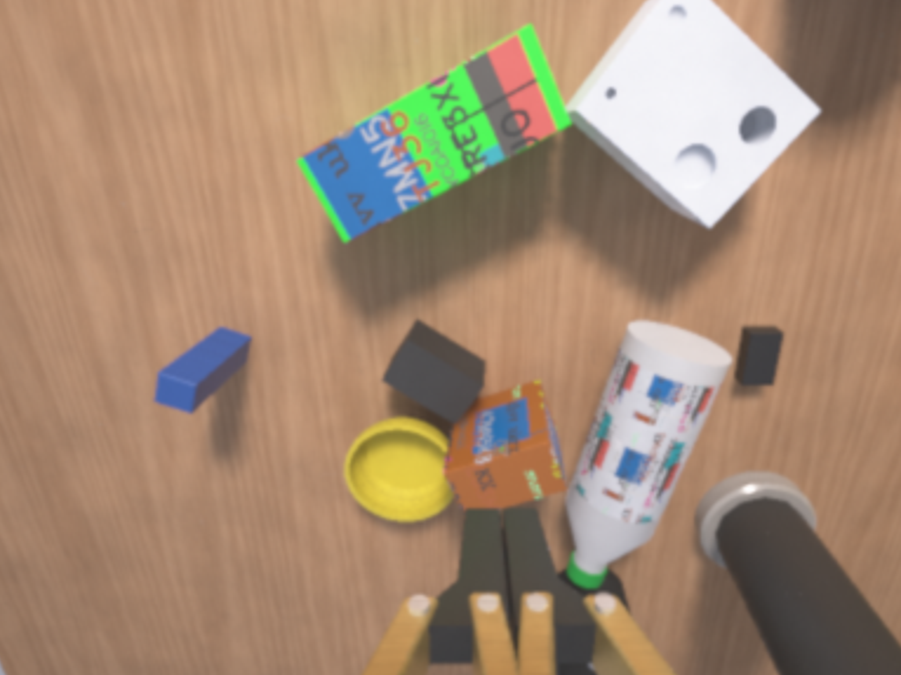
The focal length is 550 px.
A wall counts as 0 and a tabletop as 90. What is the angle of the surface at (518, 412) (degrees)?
0°.
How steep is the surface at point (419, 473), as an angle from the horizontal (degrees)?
1°.
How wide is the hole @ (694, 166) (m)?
0.022 m.
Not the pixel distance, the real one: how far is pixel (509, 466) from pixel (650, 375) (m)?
0.106 m.
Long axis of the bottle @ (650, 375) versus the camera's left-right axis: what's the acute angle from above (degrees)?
78°.
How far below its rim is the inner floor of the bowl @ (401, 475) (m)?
0.024 m.
